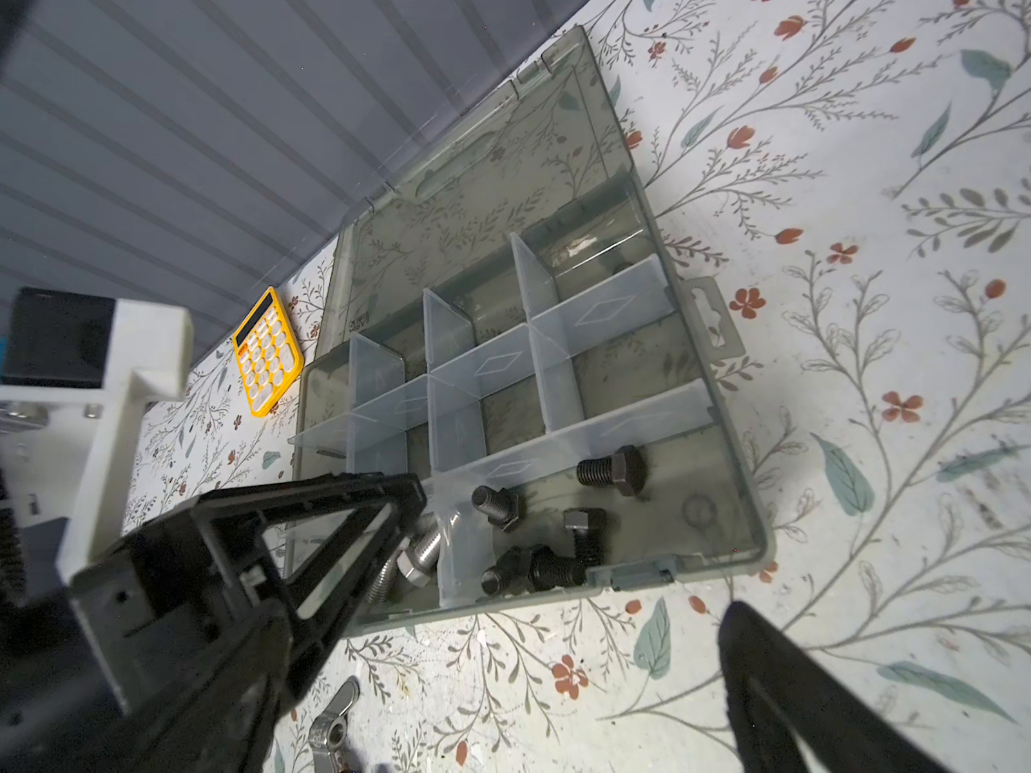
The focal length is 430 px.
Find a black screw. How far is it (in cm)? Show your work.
Pixel: (618, 471)
Endpoints: (586, 485), (645, 465)
Span in the image = sqrt((645 - 586)^2 + (485 - 465)^2) = 62 px
Actual span ≈ 3.3 cm
Distance from the camera = focal length * actual span / span in the image = 430 * 3.3 / 62 = 22.9 cm
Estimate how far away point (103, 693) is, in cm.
12.6
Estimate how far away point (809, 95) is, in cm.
25.0
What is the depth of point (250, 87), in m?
0.414
